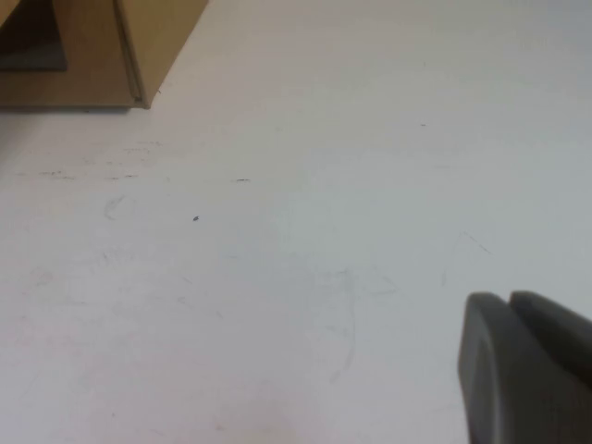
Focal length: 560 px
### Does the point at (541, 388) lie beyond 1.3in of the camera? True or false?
True

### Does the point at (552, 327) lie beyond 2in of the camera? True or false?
True

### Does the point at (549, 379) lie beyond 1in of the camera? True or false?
True

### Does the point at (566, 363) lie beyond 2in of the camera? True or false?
True

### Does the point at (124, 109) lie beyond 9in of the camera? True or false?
True

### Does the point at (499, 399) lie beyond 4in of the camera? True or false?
False

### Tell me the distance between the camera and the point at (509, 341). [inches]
3.4in

